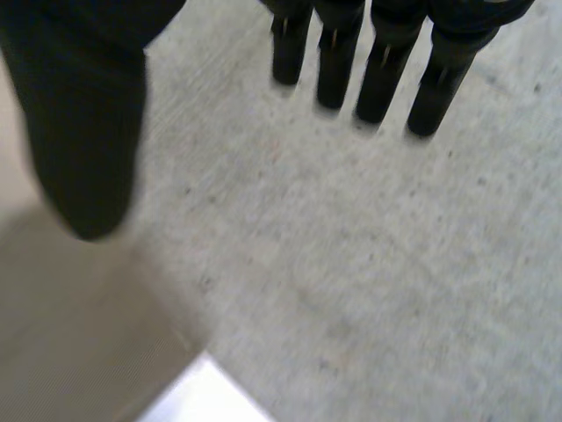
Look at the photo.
What depth would a depth sensor at the camera report for point (39, 261)?
a) 161.9 cm b) 51.4 cm c) 110.4 cm d) 75.3 cm
b)
Estimate the distance from the camera to point (308, 293).
a) 23.5 cm b) 49.1 cm
b)
For this image, determine the depth of point (457, 156).
a) 33.3 cm b) 48.5 cm
b)
If I'm looking through this camera, how far away is point (522, 338)?
a) 46.6 cm b) 10.2 cm c) 21.9 cm d) 99.4 cm
a)
what is distance of point (365, 358) to the camera
a) 101.1 cm b) 48.0 cm c) 10.8 cm d) 22.8 cm
b)
distance from camera to point (87, 286)?
a) 132.8 cm b) 50.7 cm c) 82.1 cm
b)
